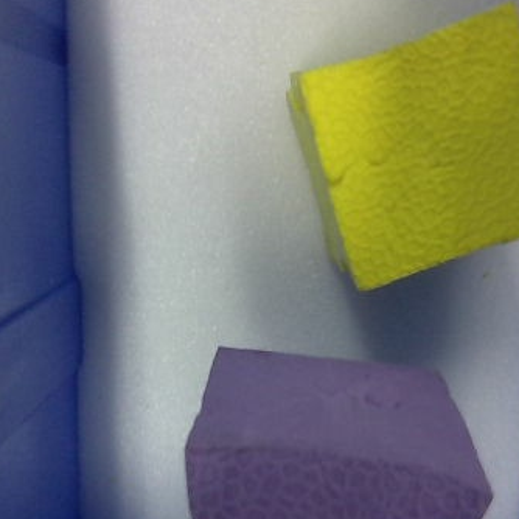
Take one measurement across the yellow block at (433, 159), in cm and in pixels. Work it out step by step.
Real size ≈ 5.7 cm
Edges: (396, 47), (465, 255)
Size in pixels = √((465 − 396)² + (255 − 47)²) = 219 px
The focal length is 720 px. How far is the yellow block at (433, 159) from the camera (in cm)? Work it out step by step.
Distance = focal length × real size ÷ size in pixels = 720 × 5.7 ÷ 219 = 18.7 cm
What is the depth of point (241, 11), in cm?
23.7
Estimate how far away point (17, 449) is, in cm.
20.9
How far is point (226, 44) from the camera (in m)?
0.239
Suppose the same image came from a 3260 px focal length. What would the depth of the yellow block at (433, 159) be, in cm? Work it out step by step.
Distance = focal length × real size ÷ size in pixels = 3260 × 5.7 ÷ 219 = 84.8 cm
